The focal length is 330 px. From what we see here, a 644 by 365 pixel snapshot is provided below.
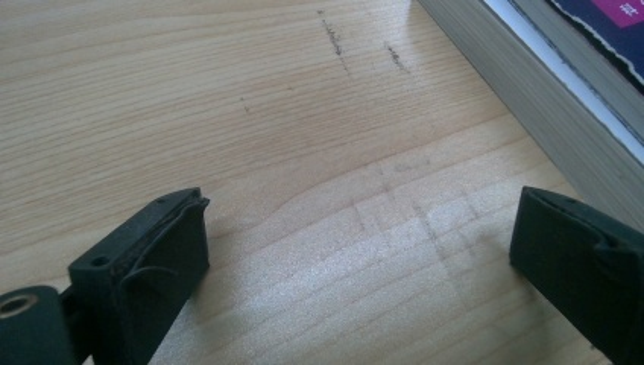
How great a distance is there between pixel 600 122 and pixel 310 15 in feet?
0.38

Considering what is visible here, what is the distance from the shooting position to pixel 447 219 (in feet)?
0.34

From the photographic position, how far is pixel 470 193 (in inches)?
4.19

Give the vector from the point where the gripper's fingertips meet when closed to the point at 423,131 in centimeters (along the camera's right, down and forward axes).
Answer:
(2.6, -2.5, 0.5)

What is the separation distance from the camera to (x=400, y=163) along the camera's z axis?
0.367 feet

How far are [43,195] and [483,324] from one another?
0.14m

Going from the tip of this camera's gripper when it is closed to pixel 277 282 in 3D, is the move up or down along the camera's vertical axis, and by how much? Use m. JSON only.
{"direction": "down", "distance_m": 0.022}

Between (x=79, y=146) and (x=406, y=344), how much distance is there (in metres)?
0.13

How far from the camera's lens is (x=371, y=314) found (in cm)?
9.1

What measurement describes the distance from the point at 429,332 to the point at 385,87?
3.41 inches

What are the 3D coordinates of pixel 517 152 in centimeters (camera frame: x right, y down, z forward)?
(6.8, -1.0, 11.3)

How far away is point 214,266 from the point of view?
0.10 metres

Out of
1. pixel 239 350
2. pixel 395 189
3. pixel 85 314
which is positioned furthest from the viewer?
pixel 395 189

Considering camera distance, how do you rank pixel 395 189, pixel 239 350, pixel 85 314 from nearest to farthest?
pixel 85 314 < pixel 239 350 < pixel 395 189

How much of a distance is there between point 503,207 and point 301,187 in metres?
0.07

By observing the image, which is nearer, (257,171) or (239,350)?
(239,350)

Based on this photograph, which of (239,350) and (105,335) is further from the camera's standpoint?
(239,350)

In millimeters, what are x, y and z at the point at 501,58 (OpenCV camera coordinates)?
(65, -44, 116)

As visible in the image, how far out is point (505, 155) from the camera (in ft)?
0.37

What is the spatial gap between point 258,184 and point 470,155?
0.07 meters

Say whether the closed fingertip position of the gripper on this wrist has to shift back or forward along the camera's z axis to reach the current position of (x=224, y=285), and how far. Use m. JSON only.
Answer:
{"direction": "back", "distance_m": 0.017}

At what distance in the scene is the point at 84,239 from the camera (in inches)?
4.02

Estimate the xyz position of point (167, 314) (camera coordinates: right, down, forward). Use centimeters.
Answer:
(-3.3, 2.9, 7.1)

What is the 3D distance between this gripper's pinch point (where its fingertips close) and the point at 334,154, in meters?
0.02

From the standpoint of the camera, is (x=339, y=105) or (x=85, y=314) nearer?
(x=85, y=314)

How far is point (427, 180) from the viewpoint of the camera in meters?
0.11

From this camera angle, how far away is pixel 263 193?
0.354 feet
